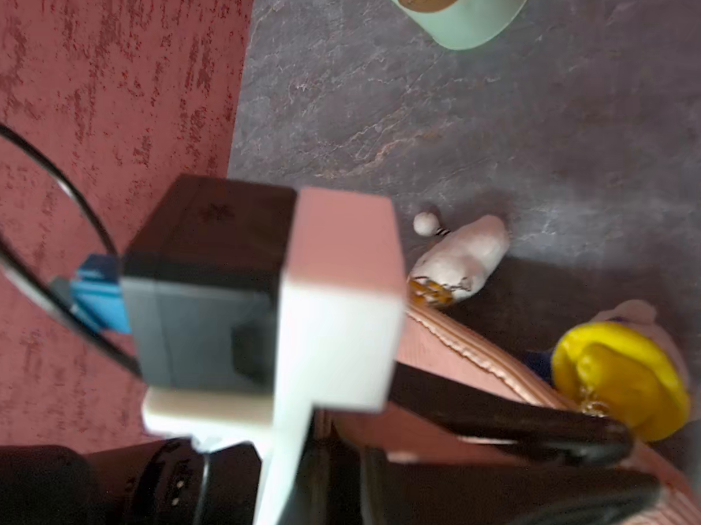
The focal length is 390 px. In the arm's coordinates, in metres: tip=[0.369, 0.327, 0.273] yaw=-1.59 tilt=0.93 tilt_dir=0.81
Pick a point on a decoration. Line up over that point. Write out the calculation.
Decoration: pixel (464, 255)
Going straight down, the gripper lands at: (341, 472)
Gap right in the image ≈ -0.079 m (measured in the arm's xy plane; from this camera angle, the point appears right of the landing spot)
Gap up in the image ≈ 0.071 m
Image right, in the arm's axes = (cos(yaw), sin(yaw)) = (cos(-1.59), sin(-1.59)) = (-0.019, -1.000)
Image up, in the arm's axes = (-sin(yaw), cos(yaw)) = (1.000, -0.019)
Move = gap right × image right + gap up × image up = -0.079 × (-0.019, -1.000) + 0.071 × (1.000, -0.019) = (0.073, 0.078) m
New position = tip + move = (0.369, 0.327) + (0.073, 0.078) = (0.442, 0.405) m
Length of the move = √(0.073² + 0.078²) = 0.107 m
Lined up already (within 0.02 m)? 0.107 ≥ 0.02, so no
